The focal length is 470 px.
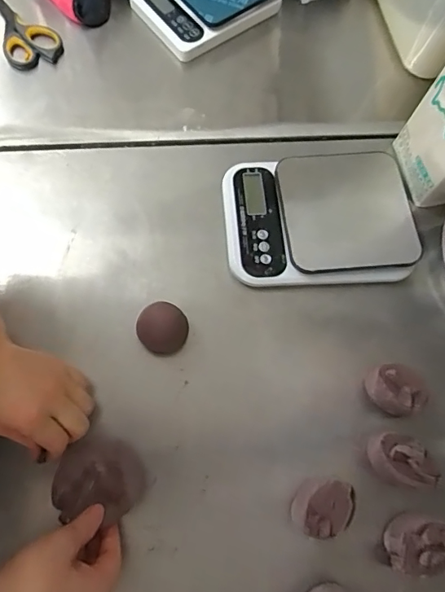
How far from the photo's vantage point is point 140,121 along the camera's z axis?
56.1 cm

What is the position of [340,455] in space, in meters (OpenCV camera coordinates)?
(0.111, 0.151, 0.472)

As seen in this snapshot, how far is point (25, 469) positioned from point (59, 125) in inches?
15.67

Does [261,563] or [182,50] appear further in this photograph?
[182,50]

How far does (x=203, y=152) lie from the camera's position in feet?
1.808

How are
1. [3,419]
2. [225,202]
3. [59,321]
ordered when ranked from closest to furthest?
[3,419], [59,321], [225,202]

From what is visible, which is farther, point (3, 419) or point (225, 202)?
point (225, 202)

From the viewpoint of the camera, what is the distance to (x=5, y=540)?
446mm

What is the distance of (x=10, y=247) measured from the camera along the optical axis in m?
0.501

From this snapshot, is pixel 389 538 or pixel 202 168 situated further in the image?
pixel 202 168

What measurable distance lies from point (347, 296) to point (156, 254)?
8.41 inches

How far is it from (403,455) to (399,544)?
2.73 inches

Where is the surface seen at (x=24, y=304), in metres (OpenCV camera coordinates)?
(-0.212, 0.009, 0.481)

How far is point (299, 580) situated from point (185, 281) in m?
0.294

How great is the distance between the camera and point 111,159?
1.794 feet

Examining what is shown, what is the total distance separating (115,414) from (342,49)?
0.551 meters

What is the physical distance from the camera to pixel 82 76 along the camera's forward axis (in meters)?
0.583

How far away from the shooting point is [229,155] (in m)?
0.546

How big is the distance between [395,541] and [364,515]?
0.139ft

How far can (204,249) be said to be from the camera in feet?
1.706

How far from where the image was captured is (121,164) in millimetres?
547

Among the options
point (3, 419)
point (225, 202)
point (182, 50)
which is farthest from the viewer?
point (182, 50)

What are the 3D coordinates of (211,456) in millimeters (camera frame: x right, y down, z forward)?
(-12, 152, 460)
